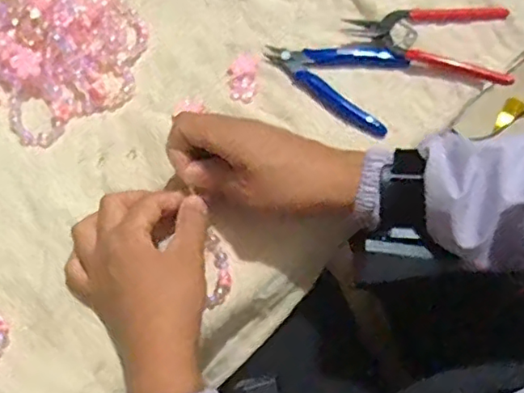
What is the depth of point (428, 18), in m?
0.481
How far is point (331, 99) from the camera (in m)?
0.475
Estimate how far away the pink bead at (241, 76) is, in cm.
47.8
